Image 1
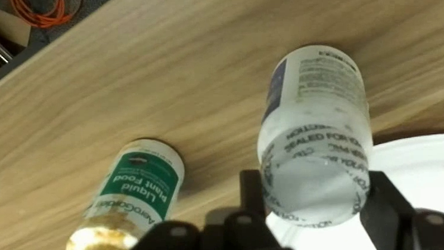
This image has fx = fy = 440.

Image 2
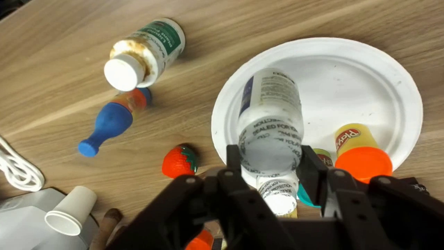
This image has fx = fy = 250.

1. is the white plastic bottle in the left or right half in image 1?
Right
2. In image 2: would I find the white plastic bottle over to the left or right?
Left
